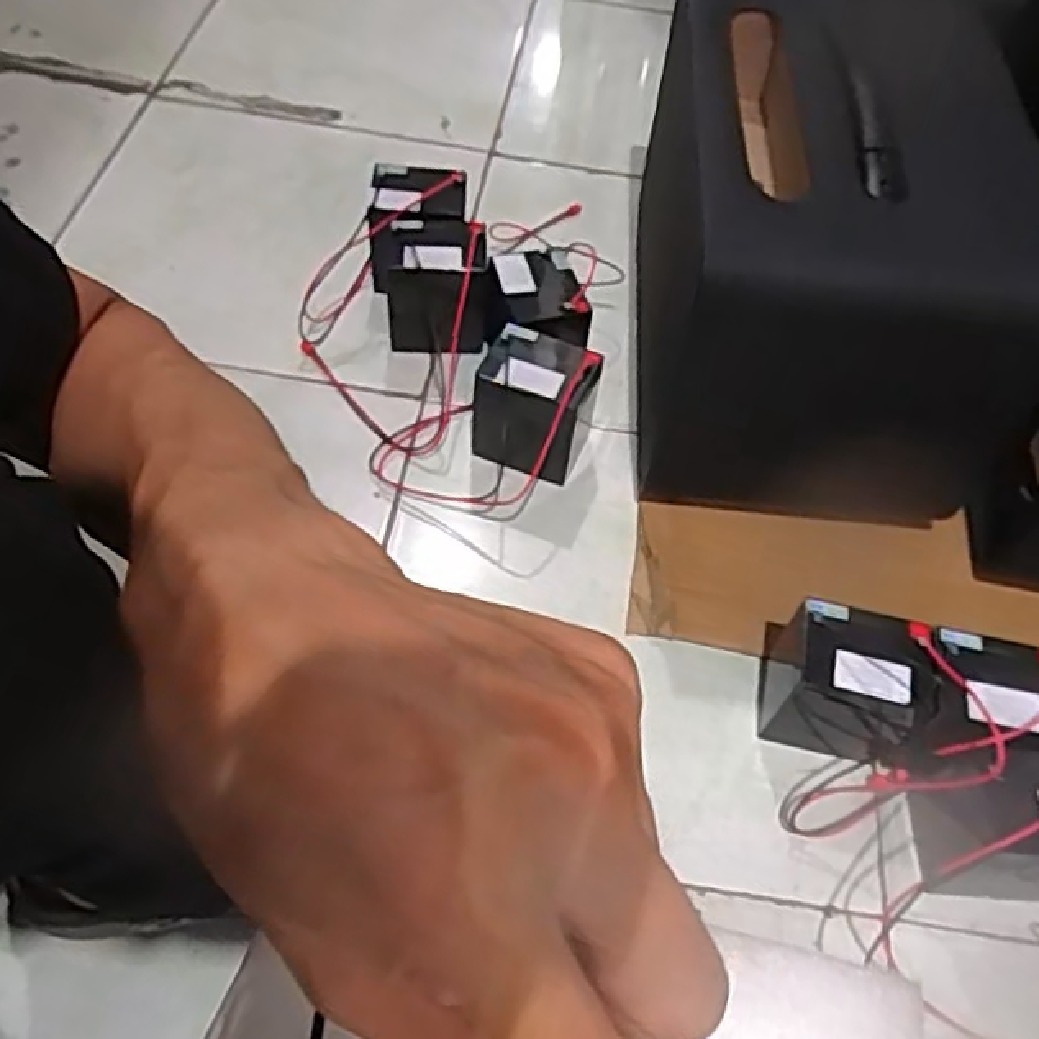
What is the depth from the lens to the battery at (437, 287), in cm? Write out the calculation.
Edge pixels: (437, 221), (437, 354)
Actual span across the view ≈ 12.5 cm
Span in the image = 354 - 221 = 133 px
Focal length ≈ 920 px
Distance = focal length * actual span / span in the image = 920 * 12.5 / 133 = 86.5 cm
